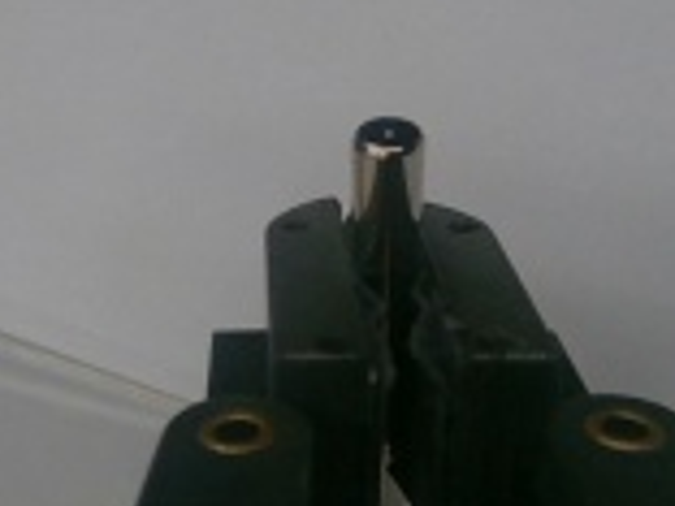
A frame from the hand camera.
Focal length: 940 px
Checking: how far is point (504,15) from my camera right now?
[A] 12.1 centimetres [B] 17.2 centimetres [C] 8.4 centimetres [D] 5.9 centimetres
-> B
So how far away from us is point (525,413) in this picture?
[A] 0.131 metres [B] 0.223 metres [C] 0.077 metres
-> C
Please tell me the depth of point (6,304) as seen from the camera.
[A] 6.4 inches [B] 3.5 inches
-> A
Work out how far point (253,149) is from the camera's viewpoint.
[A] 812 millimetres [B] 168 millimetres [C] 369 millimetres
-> B
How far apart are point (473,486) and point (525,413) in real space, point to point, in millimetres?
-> 8 millimetres
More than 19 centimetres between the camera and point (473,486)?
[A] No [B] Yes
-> A
